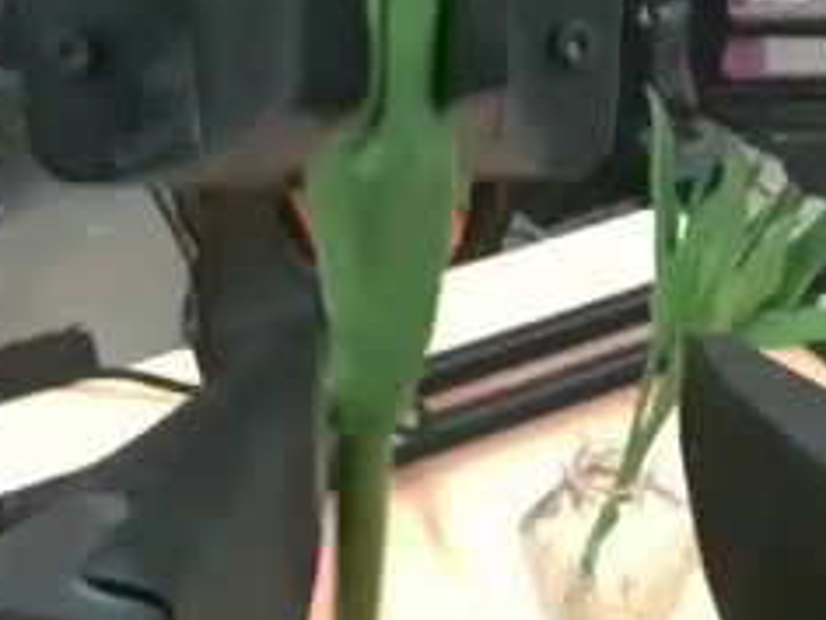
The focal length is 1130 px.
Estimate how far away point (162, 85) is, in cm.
13.2
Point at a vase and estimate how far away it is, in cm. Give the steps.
Location: (610, 604)
Edge pixels: (539, 502), (673, 609)
Size in pixels = √((673 − 539)² + (609 − 502)²) = 171 px
Real size ≈ 8.9 cm
Distance = focal length × real size / size in pixels = 1130 × 8.9 / 171 = 58.8 cm
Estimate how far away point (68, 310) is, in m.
2.38
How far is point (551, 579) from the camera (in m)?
0.56
